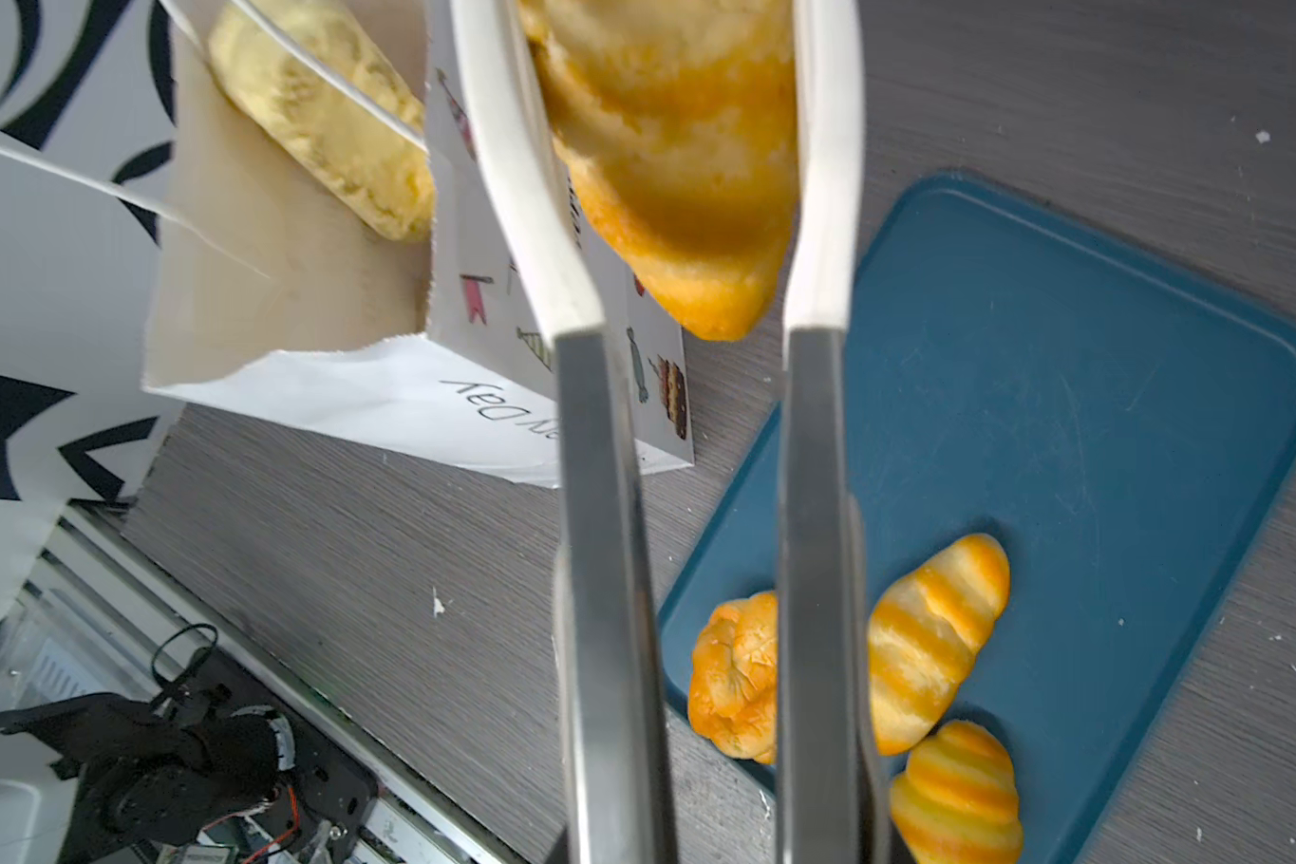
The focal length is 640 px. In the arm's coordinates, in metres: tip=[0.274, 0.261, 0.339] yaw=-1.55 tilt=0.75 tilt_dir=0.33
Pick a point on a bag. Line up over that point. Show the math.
Bag: pixel (425, 349)
Where the gripper would land: (865, 648)
Error right in the picture ≈ -0.114 m
Error up in the picture ≈ 0.101 m
Picture right, in the arm's axes = (cos(yaw), sin(yaw)) = (cos(-1.55), sin(-1.55)) = (0.021, -1.000)
Picture up, in the arm's axes = (-sin(yaw), cos(yaw)) = (1.000, 0.021)
Move = error right × picture right + error up × picture up = -0.114 × (0.021, -1.000) + 0.101 × (1.000, 0.021) = (0.099, 0.116) m
Target = tip + move = (0.274, 0.261) + (0.099, 0.116) = (0.373, 0.377) m
Length of the move = √(0.099² + 0.116²) = 0.153 m
Lined up before the move (within 0.02 m)? 0.153 ≥ 0.02, so no
